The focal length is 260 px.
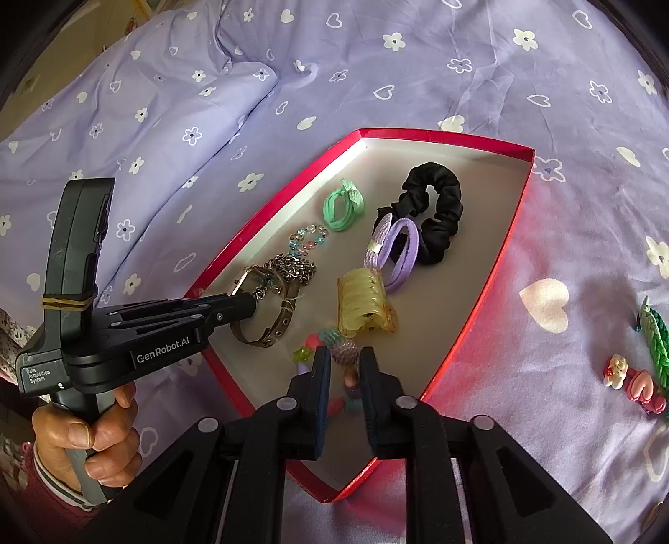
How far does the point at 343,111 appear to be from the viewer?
0.36 m

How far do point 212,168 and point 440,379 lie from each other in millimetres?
548

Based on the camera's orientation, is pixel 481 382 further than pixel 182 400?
No

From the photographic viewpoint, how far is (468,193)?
18.8cm

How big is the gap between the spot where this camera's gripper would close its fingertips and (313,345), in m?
0.04

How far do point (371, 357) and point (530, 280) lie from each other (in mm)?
113

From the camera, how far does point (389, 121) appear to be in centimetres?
30.4

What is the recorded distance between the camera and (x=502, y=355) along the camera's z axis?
0.11 m

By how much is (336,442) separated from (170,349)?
0.10 meters

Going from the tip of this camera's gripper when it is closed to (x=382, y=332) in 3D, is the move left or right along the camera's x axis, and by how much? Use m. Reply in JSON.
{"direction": "right", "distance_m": 0.025}

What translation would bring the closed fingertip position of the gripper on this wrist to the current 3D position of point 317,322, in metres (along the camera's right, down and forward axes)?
(-0.016, -0.012, 0.046)

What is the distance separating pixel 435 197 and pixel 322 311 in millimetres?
131

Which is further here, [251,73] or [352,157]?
[251,73]

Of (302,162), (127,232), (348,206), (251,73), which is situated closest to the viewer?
(348,206)

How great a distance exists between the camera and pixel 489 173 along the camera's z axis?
0.19 m

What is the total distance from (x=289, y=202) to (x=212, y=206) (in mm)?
172

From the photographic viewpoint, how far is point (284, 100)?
0.46 metres

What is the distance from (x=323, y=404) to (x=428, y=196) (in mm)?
176

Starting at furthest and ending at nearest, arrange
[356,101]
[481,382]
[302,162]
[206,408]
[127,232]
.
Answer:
1. [127,232]
2. [356,101]
3. [302,162]
4. [206,408]
5. [481,382]

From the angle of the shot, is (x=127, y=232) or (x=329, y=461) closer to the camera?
(x=329, y=461)

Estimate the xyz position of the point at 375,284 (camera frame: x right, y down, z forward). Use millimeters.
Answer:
(20, -1, 139)

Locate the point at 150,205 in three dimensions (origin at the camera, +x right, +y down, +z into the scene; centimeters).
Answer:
(-39.6, -17.1, 41.3)

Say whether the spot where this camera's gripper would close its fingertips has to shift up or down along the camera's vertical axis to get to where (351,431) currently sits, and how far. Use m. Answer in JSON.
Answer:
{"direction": "down", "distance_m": 0.038}

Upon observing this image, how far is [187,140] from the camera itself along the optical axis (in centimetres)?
42.6

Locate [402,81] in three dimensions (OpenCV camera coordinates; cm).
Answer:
(10.5, -34.2, 31.8)

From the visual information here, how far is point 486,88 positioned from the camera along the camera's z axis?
24.5cm

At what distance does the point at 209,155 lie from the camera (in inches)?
18.95
